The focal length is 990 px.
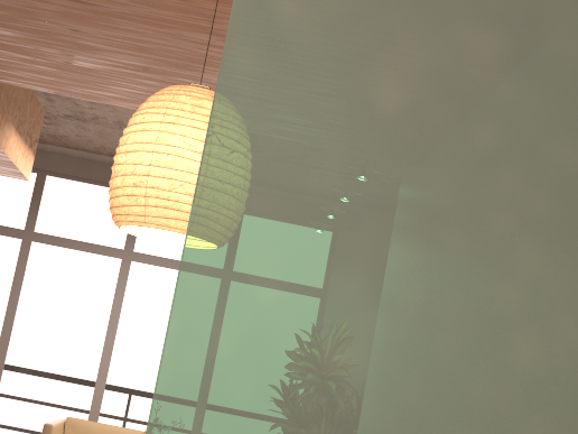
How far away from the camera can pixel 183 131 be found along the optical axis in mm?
2761

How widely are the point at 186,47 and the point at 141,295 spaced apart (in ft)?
18.8

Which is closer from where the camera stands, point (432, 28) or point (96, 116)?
point (432, 28)

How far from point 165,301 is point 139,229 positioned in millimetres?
6884

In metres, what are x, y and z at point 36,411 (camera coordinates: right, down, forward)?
(-2.48, 1.90, 9.54)

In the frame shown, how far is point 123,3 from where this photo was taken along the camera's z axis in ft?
13.1

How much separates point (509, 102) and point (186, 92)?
106 inches

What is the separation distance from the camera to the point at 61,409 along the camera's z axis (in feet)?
31.4

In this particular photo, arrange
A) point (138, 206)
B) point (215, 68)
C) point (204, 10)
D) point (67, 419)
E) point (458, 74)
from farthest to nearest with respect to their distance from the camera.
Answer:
point (67, 419) → point (215, 68) → point (204, 10) → point (138, 206) → point (458, 74)

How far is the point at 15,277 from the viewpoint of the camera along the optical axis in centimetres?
972

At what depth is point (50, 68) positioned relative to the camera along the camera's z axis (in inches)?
201

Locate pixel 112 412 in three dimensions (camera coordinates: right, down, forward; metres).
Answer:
(-1.74, 1.92, 9.61)

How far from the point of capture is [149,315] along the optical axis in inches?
385

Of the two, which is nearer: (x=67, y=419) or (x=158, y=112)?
(x=158, y=112)

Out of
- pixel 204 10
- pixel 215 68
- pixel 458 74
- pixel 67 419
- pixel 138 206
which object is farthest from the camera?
pixel 67 419

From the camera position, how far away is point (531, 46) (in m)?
0.20

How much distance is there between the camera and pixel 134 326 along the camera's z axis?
976 centimetres

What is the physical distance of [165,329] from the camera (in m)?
9.79

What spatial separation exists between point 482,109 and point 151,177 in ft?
8.43

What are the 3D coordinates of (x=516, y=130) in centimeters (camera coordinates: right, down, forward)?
(4, -2, 20)

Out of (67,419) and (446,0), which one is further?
(67,419)

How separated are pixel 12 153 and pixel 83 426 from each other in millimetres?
2694

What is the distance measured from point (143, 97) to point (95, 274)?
4796mm
